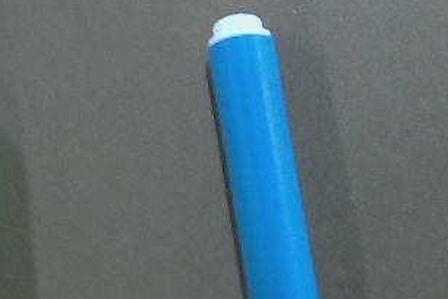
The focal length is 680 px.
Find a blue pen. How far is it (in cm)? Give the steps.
Position in the image: (242, 52)
Edge pixels: (241, 246), (306, 234)
Size in the image = √((306 − 241)² + (246 − 234)²) = 66 px
Physical size ≈ 1.5 cm
Distance = focal length × physical size / size in the image = 680 × 1.5 / 66 = 15.5 cm
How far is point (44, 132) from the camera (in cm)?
16.9
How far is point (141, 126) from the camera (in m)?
0.17
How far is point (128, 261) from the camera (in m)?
0.16
